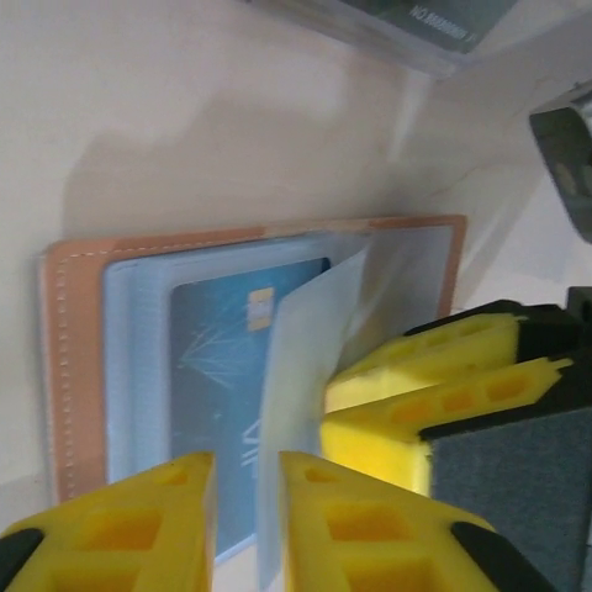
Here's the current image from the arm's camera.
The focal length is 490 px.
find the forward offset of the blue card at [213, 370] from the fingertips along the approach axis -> 0.033 m
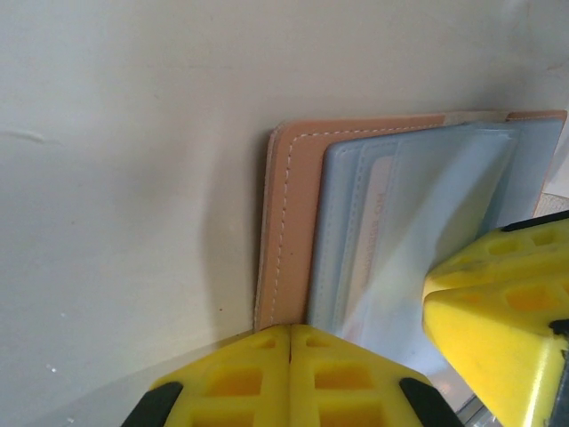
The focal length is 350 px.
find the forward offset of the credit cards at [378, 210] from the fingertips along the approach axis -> 0.011 m
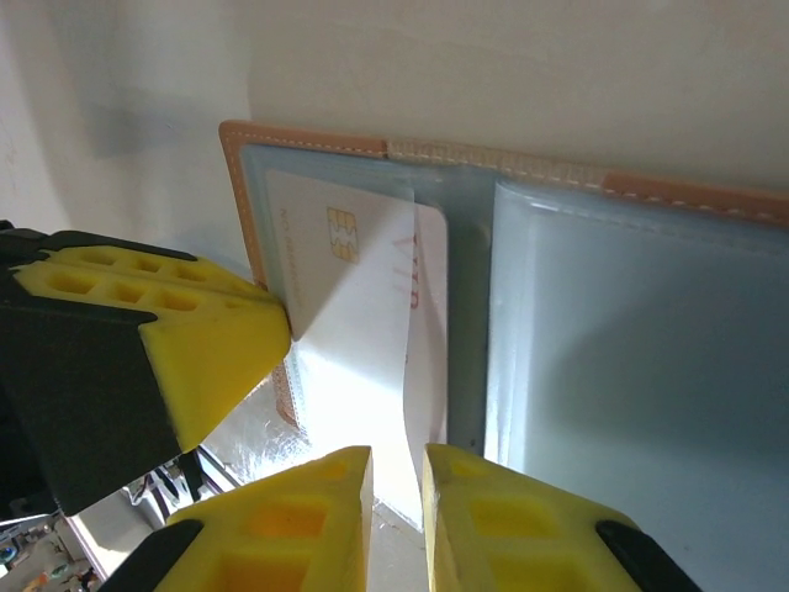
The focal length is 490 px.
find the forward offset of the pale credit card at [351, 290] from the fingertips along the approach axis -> 0.030 m
